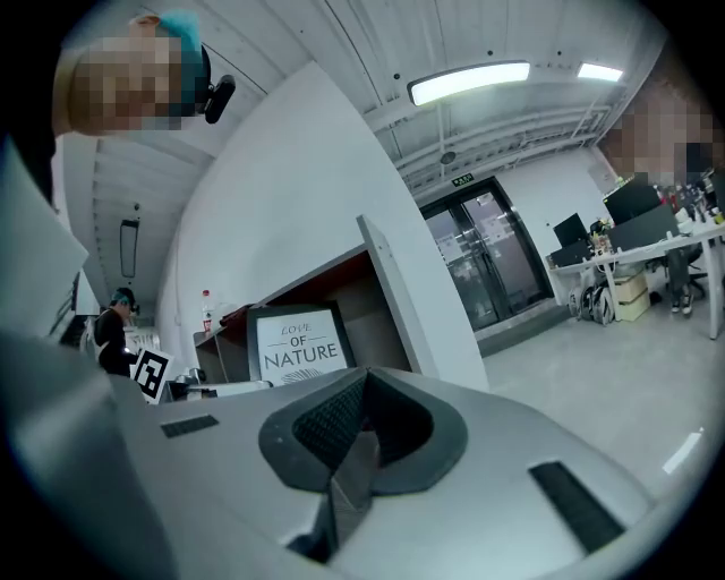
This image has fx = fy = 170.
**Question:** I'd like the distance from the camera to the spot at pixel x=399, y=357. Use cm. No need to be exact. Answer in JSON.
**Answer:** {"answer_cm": 34}

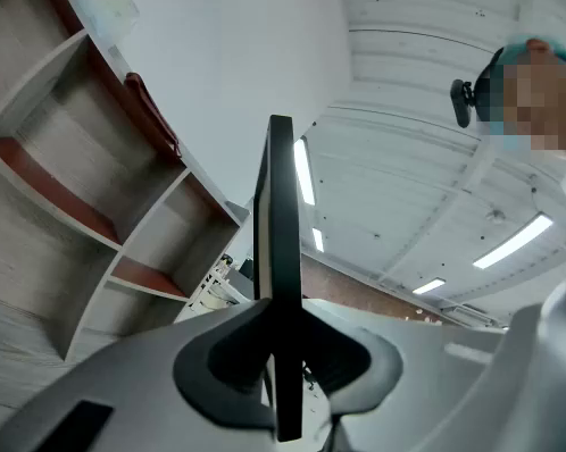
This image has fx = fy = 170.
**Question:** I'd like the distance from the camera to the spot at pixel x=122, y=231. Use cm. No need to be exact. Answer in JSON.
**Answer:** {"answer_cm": 28}

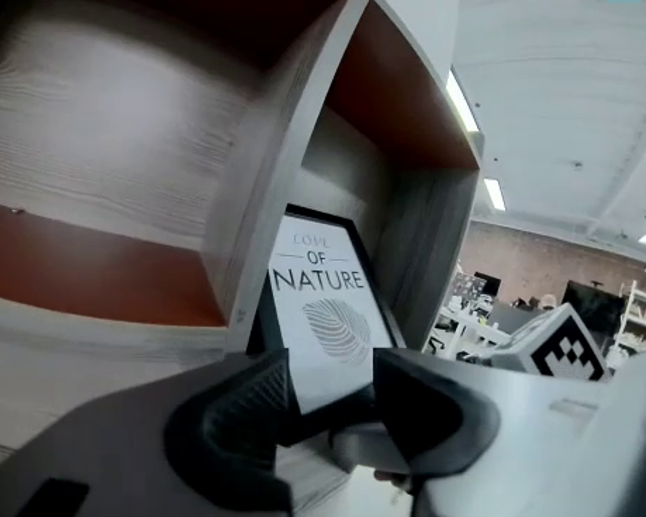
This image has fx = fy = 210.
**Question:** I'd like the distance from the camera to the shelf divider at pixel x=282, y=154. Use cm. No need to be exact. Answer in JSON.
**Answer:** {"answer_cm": 8}

